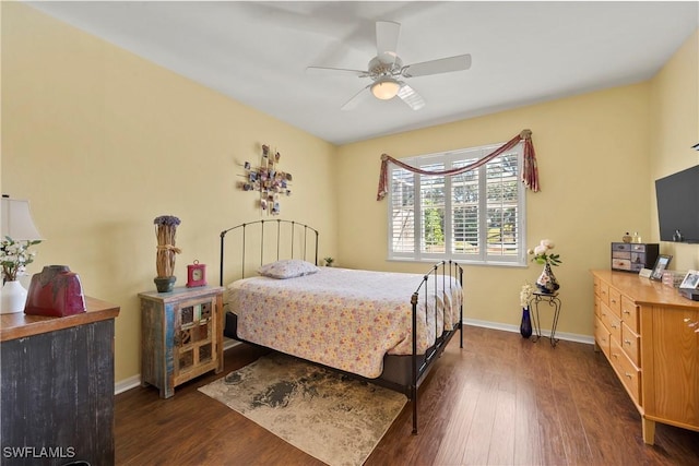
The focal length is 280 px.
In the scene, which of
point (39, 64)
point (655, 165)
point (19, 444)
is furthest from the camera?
point (655, 165)

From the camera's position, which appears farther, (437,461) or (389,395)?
(389,395)

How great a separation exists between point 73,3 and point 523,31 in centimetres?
328

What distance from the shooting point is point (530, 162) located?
11.4ft

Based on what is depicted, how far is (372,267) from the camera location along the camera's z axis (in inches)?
186

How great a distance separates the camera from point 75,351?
1341 millimetres

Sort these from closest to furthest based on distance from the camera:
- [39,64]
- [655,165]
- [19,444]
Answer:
[19,444] < [39,64] < [655,165]

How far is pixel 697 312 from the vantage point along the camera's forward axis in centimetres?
160

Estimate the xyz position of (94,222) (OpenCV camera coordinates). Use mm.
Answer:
(-2033, -87, 2264)

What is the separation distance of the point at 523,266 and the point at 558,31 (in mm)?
2487

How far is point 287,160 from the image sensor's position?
13.4ft

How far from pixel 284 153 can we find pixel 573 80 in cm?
345

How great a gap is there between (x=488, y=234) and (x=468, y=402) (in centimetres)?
229

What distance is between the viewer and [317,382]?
2.47m

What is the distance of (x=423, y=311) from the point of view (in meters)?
2.04

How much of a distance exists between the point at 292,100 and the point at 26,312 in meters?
2.94

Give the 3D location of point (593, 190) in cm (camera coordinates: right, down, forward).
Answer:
(277, -48, 323)

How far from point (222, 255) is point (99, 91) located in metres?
1.78

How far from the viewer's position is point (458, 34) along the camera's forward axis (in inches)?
88.2

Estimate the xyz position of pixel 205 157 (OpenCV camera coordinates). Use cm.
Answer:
(-155, -81, 306)

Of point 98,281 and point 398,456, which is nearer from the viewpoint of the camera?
point 398,456

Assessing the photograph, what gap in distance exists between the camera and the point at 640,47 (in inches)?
94.9

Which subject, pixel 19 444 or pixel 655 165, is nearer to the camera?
pixel 19 444
